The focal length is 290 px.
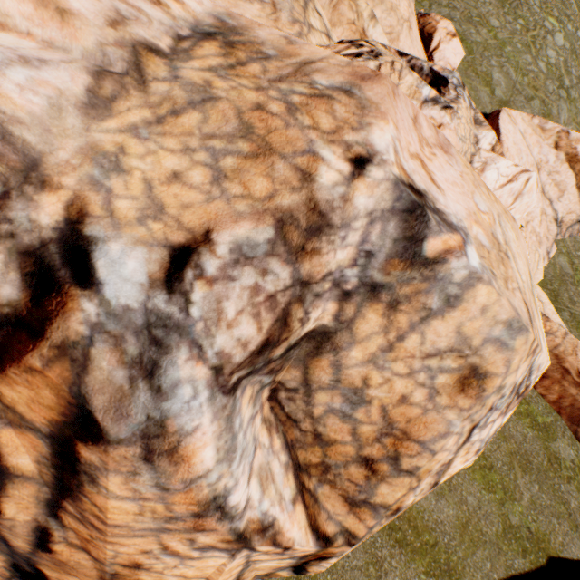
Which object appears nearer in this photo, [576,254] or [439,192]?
[439,192]

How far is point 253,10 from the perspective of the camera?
720 cm

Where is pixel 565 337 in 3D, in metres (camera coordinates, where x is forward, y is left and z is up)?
(10.91, -10.34, -1.79)

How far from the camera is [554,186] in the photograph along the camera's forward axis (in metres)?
14.5

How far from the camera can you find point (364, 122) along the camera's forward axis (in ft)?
10.1

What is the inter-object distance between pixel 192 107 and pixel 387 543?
10.4 meters

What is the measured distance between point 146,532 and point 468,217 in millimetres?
5395

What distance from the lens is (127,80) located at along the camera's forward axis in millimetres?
2830

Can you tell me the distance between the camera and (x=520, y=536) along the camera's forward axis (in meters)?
8.58

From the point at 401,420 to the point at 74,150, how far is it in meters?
4.68

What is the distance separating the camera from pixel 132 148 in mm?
2672

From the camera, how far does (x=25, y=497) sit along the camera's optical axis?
10.6 ft

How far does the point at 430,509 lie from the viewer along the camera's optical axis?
820 cm

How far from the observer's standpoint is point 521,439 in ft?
32.5

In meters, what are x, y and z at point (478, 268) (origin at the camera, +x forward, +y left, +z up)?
(3.32, -2.15, 0.24)

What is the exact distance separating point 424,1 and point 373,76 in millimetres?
19427

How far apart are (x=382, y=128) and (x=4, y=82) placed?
11.1 ft

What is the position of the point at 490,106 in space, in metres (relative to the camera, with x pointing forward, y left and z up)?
(14.49, -10.03, 9.17)

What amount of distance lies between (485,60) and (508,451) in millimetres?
18740

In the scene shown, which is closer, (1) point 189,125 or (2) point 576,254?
(1) point 189,125

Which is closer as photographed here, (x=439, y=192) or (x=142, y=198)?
(x=142, y=198)

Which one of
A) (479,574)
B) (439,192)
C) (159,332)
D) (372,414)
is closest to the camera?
(159,332)

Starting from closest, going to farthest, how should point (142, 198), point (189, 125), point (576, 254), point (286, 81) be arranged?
point (142, 198) → point (189, 125) → point (286, 81) → point (576, 254)
